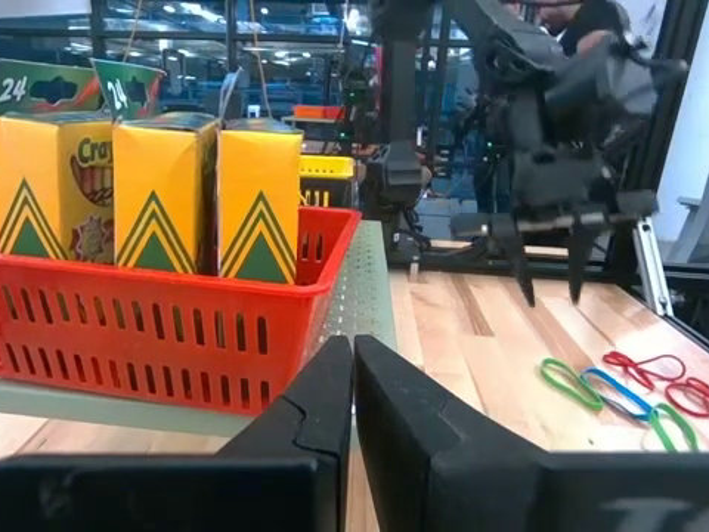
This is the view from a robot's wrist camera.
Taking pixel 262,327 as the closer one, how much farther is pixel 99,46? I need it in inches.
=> 174.0
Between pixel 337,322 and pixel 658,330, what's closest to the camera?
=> pixel 337,322
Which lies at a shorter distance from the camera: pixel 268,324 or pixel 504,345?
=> pixel 268,324
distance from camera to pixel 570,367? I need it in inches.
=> 20.3
